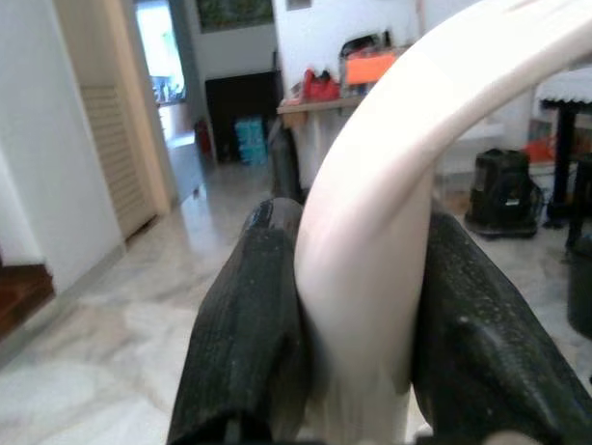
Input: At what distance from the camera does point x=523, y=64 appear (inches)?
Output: 3.1
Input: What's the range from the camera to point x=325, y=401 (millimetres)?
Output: 71
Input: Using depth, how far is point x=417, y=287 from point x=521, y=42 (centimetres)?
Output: 5.6
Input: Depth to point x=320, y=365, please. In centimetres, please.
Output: 6.8
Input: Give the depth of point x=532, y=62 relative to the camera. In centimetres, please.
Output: 7.9
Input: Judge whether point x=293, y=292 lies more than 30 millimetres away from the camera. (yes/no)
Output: yes
